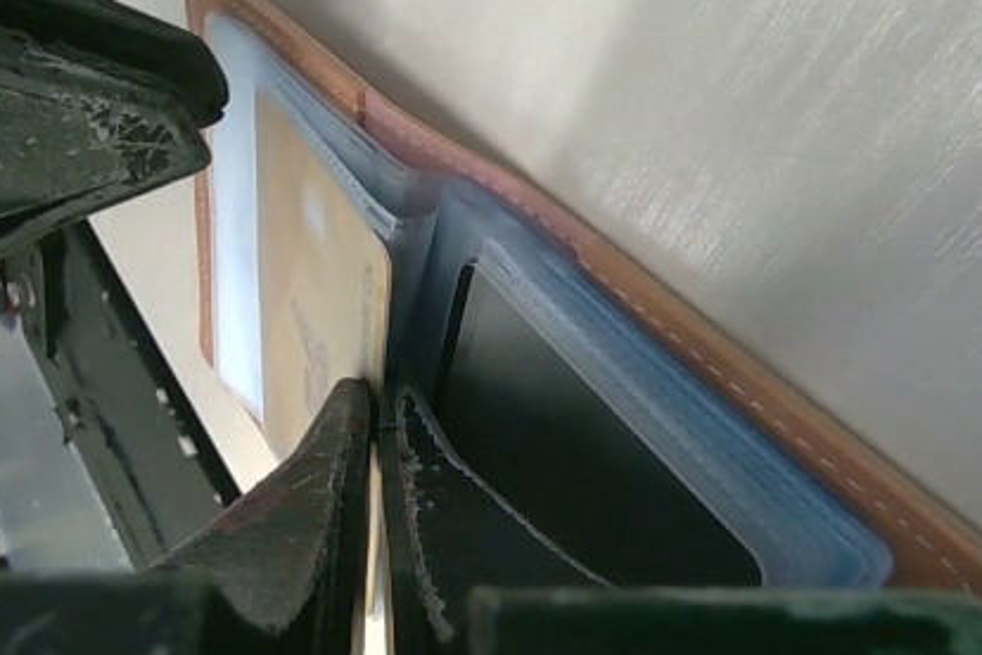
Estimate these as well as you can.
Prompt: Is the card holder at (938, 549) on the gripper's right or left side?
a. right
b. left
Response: a

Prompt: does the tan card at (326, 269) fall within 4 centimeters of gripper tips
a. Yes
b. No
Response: a

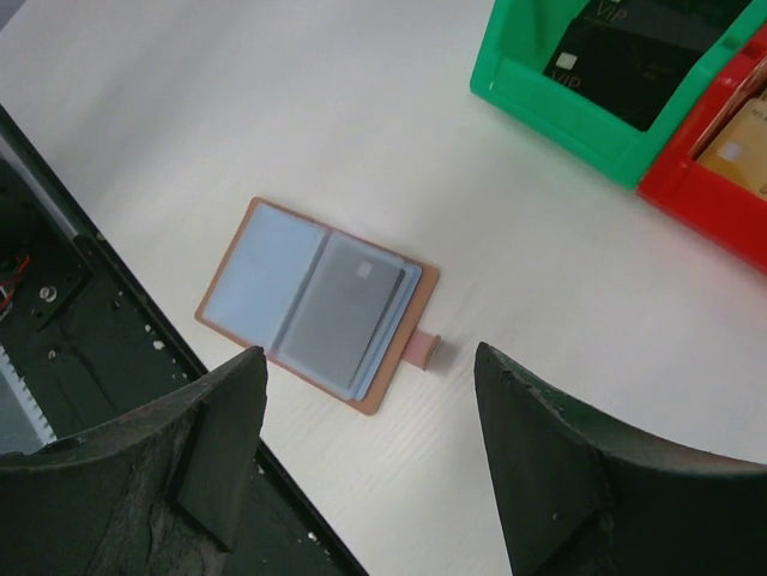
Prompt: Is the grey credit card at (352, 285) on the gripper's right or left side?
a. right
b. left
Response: b

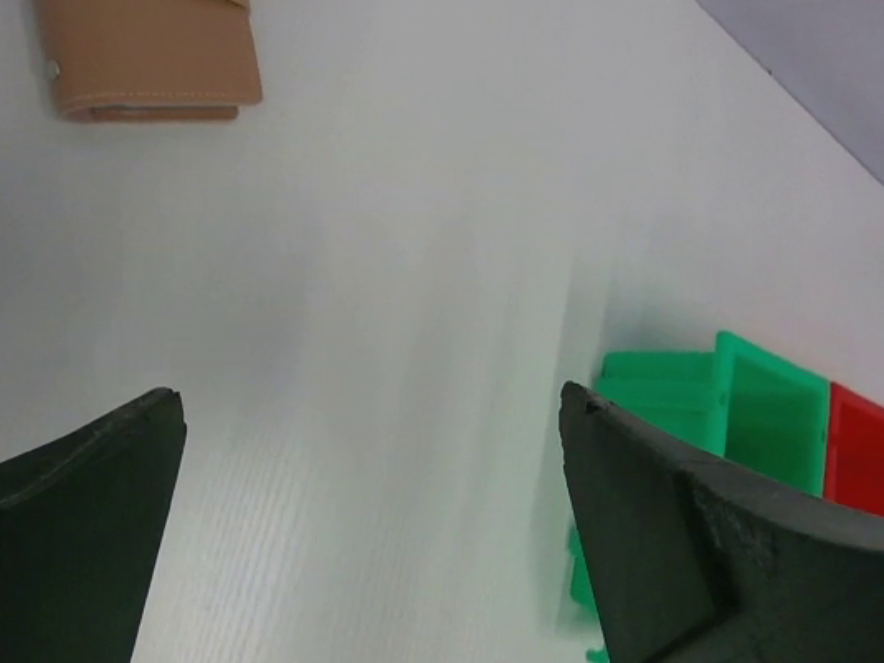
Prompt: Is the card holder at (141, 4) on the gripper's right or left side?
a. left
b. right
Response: a

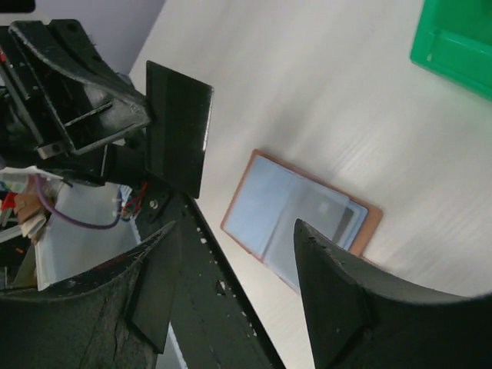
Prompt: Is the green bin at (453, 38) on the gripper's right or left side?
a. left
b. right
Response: b

